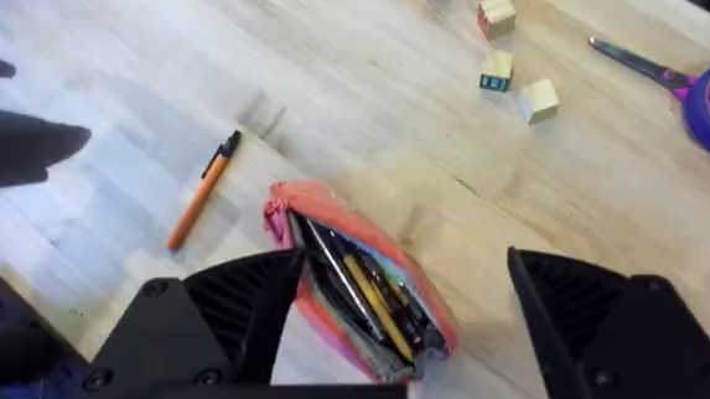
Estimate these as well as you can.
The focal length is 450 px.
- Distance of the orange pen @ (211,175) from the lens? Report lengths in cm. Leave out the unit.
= 48.8
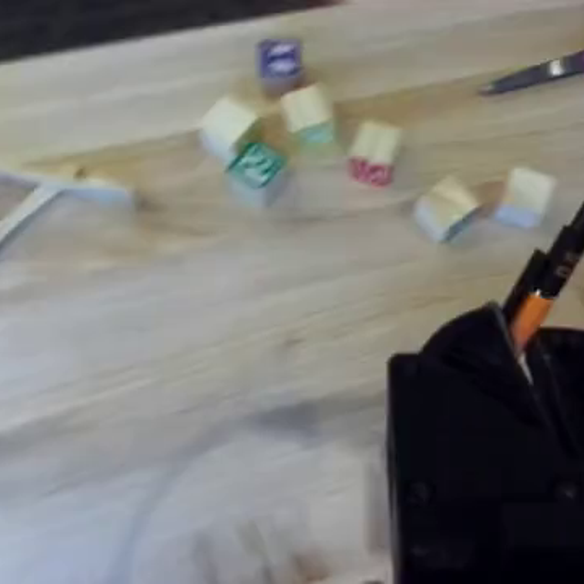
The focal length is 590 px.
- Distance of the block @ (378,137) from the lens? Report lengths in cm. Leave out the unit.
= 42.5
